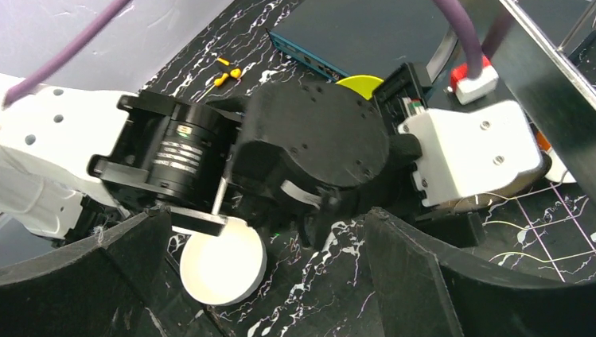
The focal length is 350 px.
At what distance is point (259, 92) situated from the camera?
0.16 m

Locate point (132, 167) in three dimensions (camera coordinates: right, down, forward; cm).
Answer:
(-9.5, -0.1, 19.3)

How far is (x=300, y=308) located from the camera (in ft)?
1.49

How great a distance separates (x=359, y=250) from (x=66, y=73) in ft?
2.08

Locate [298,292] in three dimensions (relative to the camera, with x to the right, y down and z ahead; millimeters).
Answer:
(0, 168, 465)

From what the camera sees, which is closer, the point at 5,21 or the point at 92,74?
the point at 5,21

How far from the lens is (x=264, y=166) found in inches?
6.72

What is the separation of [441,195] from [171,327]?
0.45 metres

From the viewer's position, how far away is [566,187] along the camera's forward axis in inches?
17.28

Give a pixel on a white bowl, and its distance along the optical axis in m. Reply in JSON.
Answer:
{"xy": [224, 265], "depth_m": 0.459}

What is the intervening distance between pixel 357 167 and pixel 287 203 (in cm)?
4.7

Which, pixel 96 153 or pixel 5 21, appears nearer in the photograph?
pixel 96 153

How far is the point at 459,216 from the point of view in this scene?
0.24 meters

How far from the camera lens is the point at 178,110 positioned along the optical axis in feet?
0.70

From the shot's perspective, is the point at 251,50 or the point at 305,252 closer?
the point at 305,252

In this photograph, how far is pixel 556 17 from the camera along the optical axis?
509mm

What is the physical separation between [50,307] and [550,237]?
49.8 centimetres

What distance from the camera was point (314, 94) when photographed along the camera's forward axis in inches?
6.59
